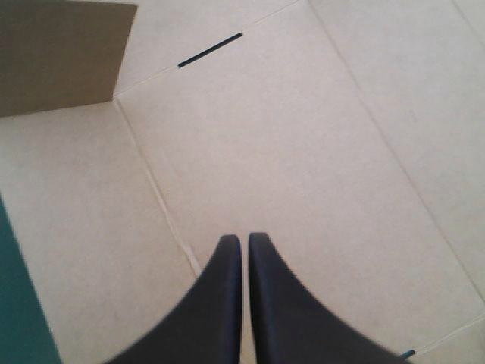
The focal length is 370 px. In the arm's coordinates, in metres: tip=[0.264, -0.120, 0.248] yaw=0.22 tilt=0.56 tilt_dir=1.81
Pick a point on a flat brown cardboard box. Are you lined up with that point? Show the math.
Flat brown cardboard box: pixel (303, 151)
Going straight down, the gripper lands at: (245, 248)
Offset right in the image ≈ 0.050 m
Offset up in the image ≈ 0.076 m
Image right, in the arm's axes = (cos(yaw), sin(yaw)) = (cos(0.22), sin(0.22)) = (0.976, 0.218)
Image up, in the arm's axes = (-sin(yaw), cos(yaw)) = (-0.218, 0.976)
Move = offset right × image right + offset up × image up = 0.050 × (0.976, 0.218) + 0.076 × (-0.218, 0.976) = (0.032, 0.085) m
Target = tip + move = (0.264, -0.120) + (0.032, 0.085) = (0.296, -0.035) m
Length of the move = √(0.032² + 0.085²) = 0.091 m
Lined up (within 0.02 m)? 0.091 ≥ 0.02, so no
